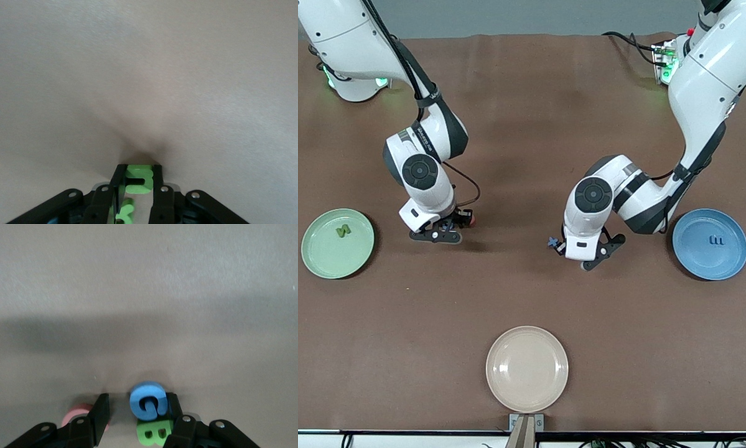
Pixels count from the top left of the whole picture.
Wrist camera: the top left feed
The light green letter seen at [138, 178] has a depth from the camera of 153 millimeters.
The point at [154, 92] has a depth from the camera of 144 millimeters.
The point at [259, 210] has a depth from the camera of 160 millimeters.
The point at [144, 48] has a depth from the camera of 138 millimeters.
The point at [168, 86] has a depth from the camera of 143 millimeters.
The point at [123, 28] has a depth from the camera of 136 millimeters.
